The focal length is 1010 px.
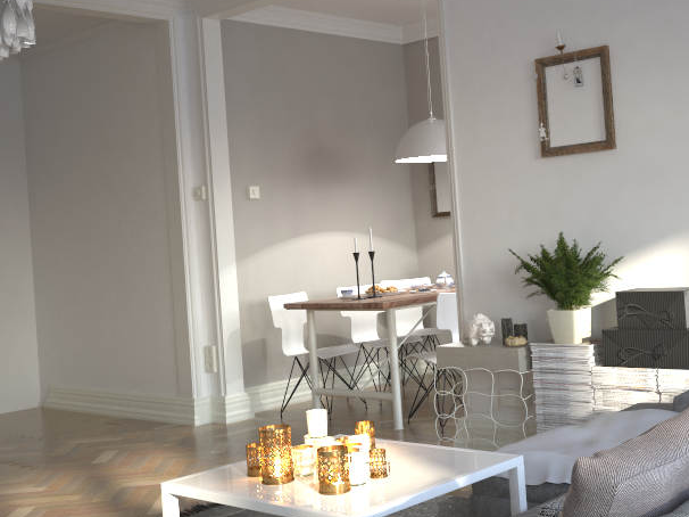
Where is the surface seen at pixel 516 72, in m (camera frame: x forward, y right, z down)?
(4.81, 0.83, -0.90)

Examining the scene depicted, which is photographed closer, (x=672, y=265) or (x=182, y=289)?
(x=672, y=265)

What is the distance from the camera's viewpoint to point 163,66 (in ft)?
21.7

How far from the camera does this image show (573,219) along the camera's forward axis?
4.64 metres

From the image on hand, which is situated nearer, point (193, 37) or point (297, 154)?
point (193, 37)

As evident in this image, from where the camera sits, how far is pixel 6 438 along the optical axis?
6.66 m

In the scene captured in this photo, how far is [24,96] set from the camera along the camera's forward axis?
7935 millimetres

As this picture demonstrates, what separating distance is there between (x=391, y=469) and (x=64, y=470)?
327cm

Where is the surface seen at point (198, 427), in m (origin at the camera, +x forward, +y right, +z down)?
(6.49, -0.92, 1.06)

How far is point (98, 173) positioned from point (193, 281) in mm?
1257

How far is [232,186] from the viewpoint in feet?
22.5

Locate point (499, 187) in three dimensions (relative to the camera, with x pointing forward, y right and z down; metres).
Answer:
(4.93, 0.77, -0.35)

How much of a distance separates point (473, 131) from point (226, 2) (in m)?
2.13

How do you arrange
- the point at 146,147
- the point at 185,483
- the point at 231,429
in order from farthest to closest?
the point at 146,147, the point at 231,429, the point at 185,483

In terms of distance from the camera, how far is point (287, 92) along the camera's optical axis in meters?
7.24

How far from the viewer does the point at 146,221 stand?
22.5 ft

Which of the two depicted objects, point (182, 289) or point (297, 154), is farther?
point (297, 154)

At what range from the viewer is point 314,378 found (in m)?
6.38

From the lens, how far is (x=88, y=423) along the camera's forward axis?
7.03 meters

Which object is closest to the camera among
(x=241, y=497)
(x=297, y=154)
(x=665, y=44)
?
(x=241, y=497)

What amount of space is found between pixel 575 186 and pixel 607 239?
0.30m

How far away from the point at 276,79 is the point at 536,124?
9.40ft

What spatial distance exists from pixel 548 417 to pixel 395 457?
1.84 metres
